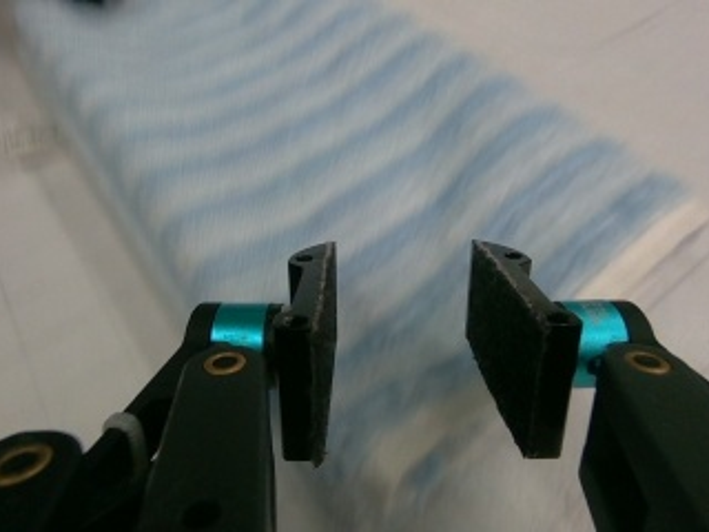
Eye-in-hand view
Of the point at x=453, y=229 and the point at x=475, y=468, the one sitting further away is the point at x=453, y=229.
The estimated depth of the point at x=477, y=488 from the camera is 108mm.
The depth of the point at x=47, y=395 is 126mm.
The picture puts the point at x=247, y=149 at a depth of 181mm.
